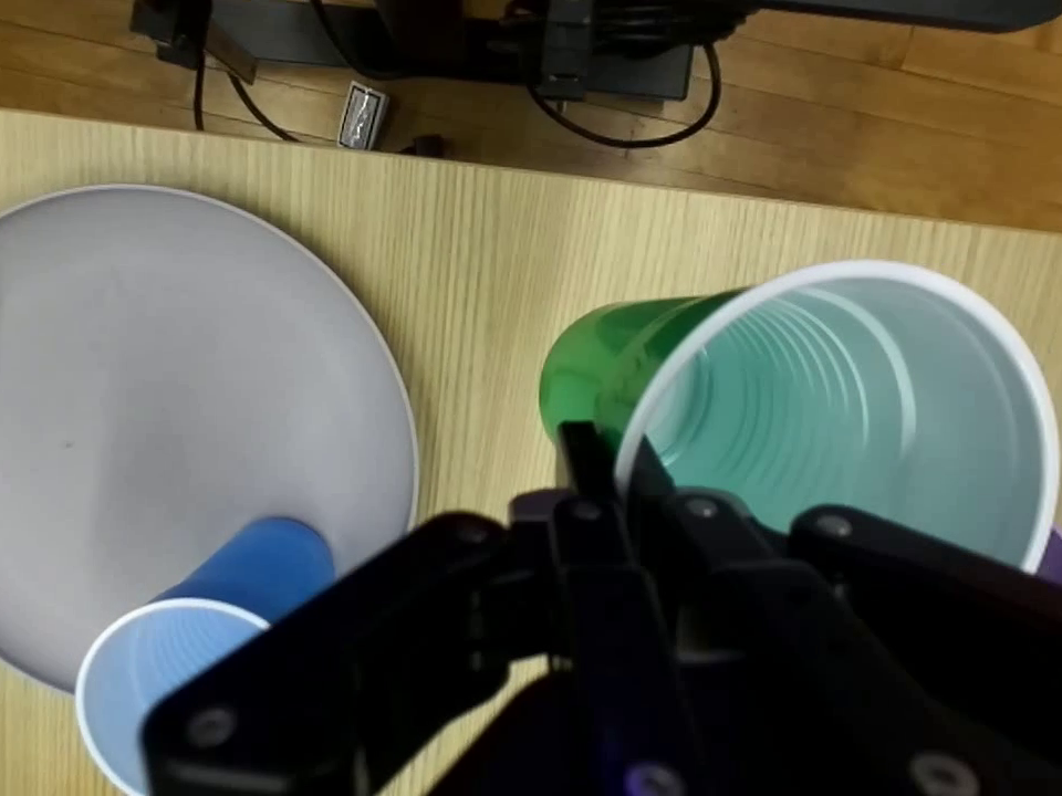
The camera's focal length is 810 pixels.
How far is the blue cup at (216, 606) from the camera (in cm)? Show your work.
Physical size ≈ 13.7 cm
Edges: (88, 752), (293, 520)
Apparent size = √((293 − 88)² + (752 − 520)²) = 310 px
Distance from the camera = focal length × physical size ÷ apparent size = 810 × 13.7 ÷ 310 = 35.8 cm
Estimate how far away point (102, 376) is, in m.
0.403
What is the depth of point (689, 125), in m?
1.123
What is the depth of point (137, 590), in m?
0.422
